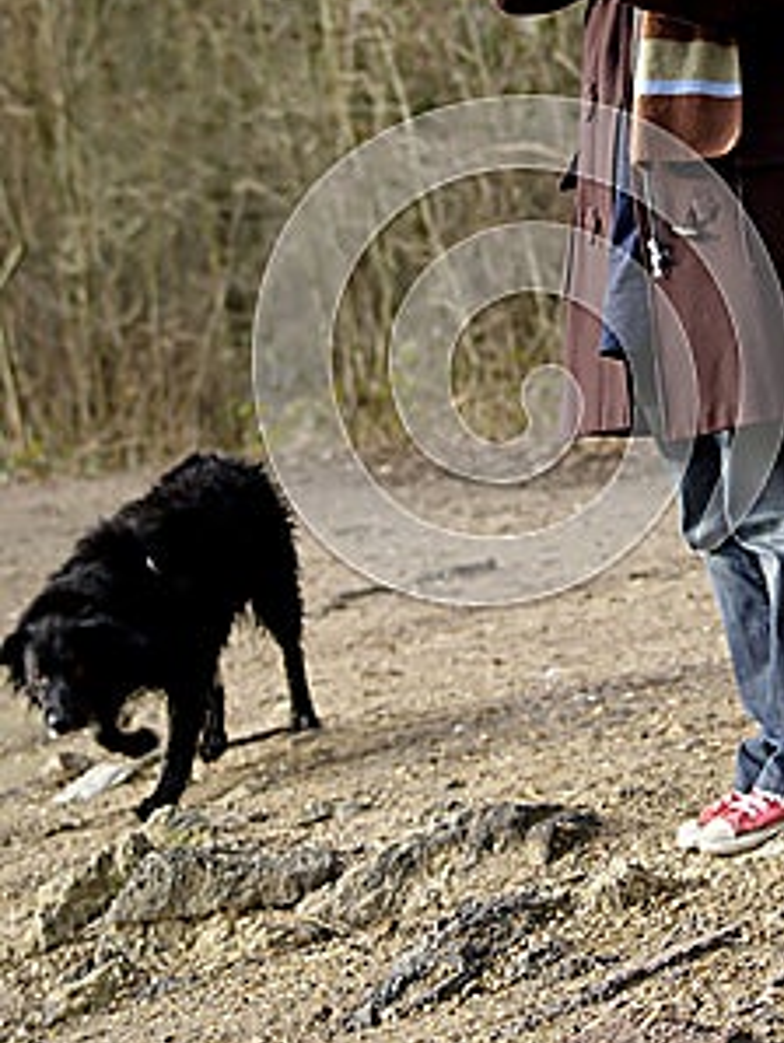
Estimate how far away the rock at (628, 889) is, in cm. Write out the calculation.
Opposite edges: (587, 902), (681, 882)
Physical size ≈ 16.2 cm
Apparent size = √((681 − 587)² + (902 − 882)²) = 96 px
Focal length ≈ 4900 px
Distance from the camera = focal length × physical size / apparent size = 4900 × 16.2 / 96 = 826.9 cm
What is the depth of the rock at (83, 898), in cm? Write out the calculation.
Opposite edges: (28, 937), (148, 838)
Physical size ≈ 30.9 cm
Apparent size = √((148 − 28)² + (937 − 838)²) = 156 px
Distance from the camera = focal length × physical size / apparent size = 4900 × 30.9 / 156 = 970.6 cm
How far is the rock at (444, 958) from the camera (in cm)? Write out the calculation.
Opposite edges: (350, 1030), (536, 888)
Physical size ≈ 39.0 cm
Apparent size = √((536 − 350)² + (1030 − 888)²) = 234 px
Distance from the camera = focal length × physical size / apparent size = 4900 × 39.0 / 234 = 816.7 cm
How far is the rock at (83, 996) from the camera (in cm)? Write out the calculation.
Opposite edges: (43, 1019), (134, 967)
Physical size ≈ 19.1 cm
Apparent size = √((134 − 43)² + (1019 − 967)²) = 105 px
Distance from the camera = focal length × physical size / apparent size = 4900 × 19.1 / 105 = 891.3 cm
